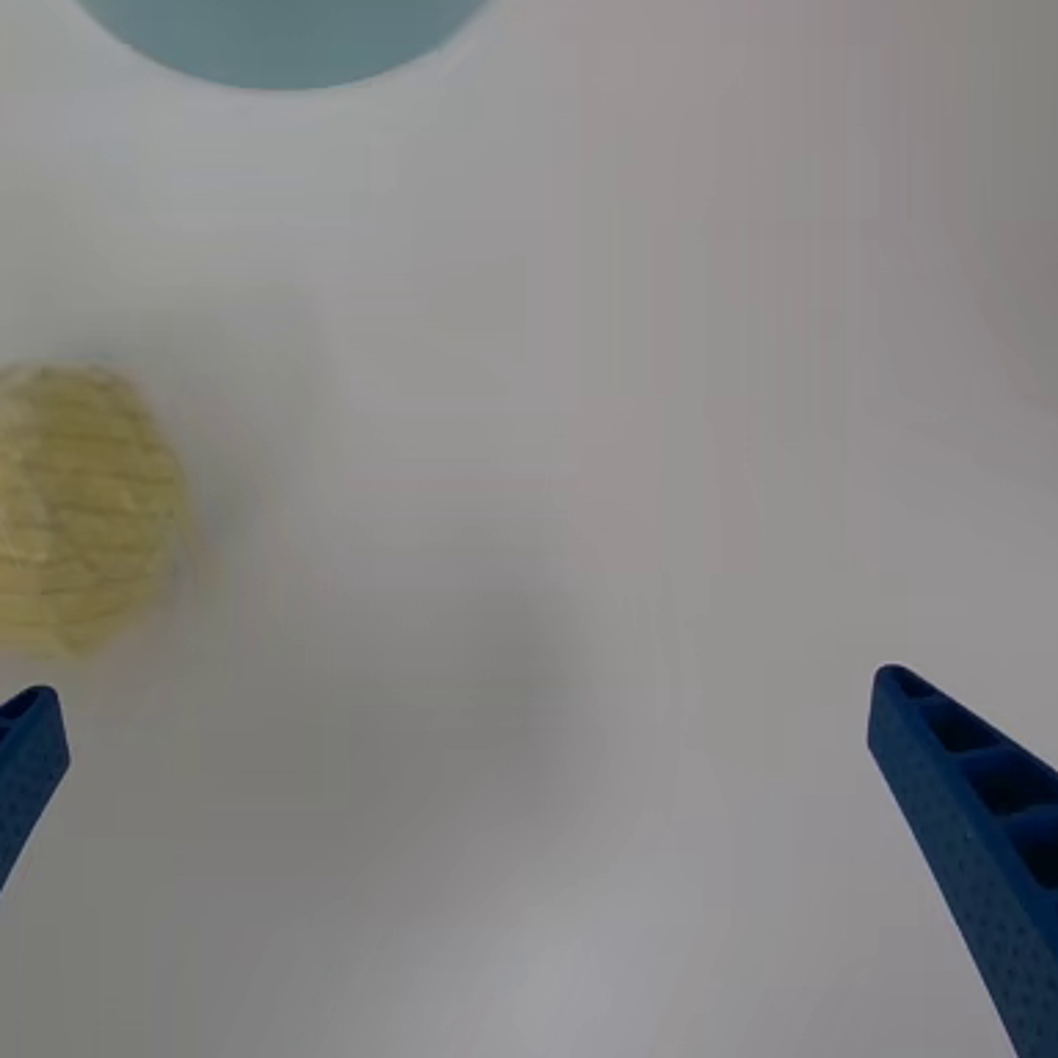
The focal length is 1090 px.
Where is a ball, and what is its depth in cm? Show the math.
Pixel: (28, 511)
Opposite edges: (28, 367), (28, 651)
Apparent size = 651 − 367 = 284 px
Physical size ≈ 6.1 cm
Distance = focal length × physical size / apparent size = 1090 × 6.1 / 284 = 23.4 cm
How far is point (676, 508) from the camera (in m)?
0.288
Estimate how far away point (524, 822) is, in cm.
25.9
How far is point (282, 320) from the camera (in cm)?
30.0
